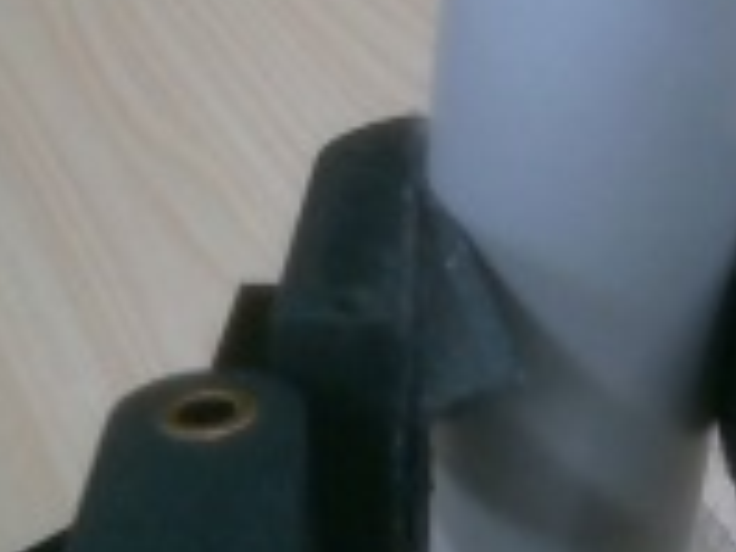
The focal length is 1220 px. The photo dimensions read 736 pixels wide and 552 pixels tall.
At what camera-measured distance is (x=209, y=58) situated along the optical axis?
0.430 meters

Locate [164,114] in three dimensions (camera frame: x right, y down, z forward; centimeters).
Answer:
(-6.9, -5.6, 41.6)

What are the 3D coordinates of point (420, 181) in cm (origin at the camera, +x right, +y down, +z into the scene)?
(0.4, -0.7, 9.3)

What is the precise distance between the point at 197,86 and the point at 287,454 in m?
0.366

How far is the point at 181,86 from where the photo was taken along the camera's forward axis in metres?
0.422

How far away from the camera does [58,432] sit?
34.9 cm

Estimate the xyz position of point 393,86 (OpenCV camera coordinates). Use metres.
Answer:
(0.009, -0.065, 0.412)

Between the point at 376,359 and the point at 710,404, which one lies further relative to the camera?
the point at 710,404

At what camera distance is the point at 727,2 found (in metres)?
0.079

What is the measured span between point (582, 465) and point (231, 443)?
0.035 meters

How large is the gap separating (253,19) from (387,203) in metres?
0.365

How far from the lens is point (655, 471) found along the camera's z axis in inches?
3.75

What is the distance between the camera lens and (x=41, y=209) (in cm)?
39.7

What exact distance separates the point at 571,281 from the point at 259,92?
341 mm

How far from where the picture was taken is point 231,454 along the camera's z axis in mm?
67

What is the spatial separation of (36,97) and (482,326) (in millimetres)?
366

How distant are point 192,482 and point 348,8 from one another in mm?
388

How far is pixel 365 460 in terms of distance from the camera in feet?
0.246

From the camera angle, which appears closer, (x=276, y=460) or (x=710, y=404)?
(x=276, y=460)

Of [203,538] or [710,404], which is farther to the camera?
[710,404]

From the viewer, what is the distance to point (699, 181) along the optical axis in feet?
0.273
